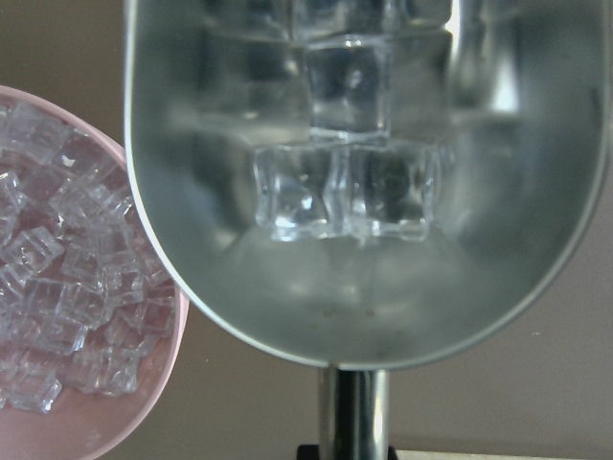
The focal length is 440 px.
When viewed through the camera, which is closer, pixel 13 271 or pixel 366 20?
pixel 366 20

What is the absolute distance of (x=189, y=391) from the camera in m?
0.32

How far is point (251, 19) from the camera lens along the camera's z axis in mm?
101

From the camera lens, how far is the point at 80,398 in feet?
0.86

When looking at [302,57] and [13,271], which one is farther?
[13,271]

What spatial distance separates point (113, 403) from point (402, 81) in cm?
24.4

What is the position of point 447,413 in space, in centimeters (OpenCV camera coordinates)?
(10.0, 13.2, 31.5)

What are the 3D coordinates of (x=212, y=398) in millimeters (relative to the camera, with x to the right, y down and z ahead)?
(-69, 123, 321)

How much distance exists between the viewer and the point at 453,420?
1.037ft

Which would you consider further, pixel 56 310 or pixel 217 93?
pixel 56 310

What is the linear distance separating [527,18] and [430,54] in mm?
23

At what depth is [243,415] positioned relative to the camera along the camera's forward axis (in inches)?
12.67

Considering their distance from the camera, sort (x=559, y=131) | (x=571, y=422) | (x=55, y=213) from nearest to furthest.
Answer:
(x=559, y=131) < (x=55, y=213) < (x=571, y=422)

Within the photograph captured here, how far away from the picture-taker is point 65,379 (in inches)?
10.43

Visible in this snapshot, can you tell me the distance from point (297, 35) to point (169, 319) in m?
0.20

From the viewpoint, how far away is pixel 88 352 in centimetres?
26.5

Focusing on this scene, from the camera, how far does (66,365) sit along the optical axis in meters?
0.27

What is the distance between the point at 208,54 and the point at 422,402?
289 mm

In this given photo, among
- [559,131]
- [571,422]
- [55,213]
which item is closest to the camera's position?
[559,131]

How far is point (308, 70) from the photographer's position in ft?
0.34

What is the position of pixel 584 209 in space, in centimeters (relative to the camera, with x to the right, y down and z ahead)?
(6.1, -0.4, 9.8)

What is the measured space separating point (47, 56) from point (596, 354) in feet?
1.39

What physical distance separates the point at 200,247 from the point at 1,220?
21.4 centimetres
